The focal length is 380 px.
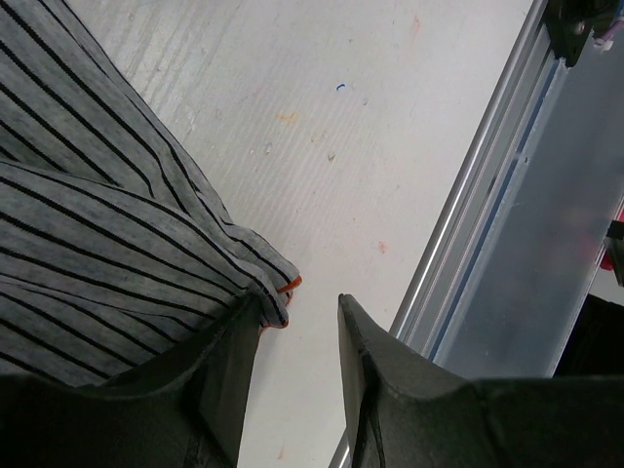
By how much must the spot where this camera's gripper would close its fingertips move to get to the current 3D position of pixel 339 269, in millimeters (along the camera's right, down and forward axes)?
(20, -7, 55)

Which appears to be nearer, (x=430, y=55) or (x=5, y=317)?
(x=5, y=317)

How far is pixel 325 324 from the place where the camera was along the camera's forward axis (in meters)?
0.207

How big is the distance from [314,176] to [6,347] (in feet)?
0.404

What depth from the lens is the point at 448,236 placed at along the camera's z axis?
0.886 feet

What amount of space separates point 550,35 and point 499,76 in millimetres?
71

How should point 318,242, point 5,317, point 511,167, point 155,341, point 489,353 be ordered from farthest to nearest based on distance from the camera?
point 489,353
point 511,167
point 318,242
point 155,341
point 5,317

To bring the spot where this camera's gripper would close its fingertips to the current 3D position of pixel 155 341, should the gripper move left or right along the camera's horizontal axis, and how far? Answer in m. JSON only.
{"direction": "left", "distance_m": 0.047}

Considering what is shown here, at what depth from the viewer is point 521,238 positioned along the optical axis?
365mm

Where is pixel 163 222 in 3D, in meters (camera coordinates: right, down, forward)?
(-0.048, -0.004, 0.118)

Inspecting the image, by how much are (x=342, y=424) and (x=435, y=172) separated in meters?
0.175

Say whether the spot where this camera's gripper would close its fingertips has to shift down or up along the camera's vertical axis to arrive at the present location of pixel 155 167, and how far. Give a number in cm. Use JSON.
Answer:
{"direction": "up", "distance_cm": 4.6}

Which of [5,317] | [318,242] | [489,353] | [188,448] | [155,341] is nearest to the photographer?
[188,448]

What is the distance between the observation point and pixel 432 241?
10.35 inches

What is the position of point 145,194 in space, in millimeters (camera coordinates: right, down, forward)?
(-53, -13, 116)

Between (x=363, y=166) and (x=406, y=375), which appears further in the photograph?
(x=363, y=166)

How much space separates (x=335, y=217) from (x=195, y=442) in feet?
0.437

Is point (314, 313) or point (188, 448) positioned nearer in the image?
point (188, 448)

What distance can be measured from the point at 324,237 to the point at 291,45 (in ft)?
0.284

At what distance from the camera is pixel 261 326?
0.563 feet

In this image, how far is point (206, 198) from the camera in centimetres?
13.2

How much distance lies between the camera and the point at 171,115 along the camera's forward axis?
12.3 centimetres

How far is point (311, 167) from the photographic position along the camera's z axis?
6.70 inches

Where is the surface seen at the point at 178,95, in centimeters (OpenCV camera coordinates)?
(-4.5, -4.6, 12.3)

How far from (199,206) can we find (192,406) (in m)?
0.076

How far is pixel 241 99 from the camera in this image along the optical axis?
138 mm

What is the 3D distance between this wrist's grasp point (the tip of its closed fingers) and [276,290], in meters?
0.020
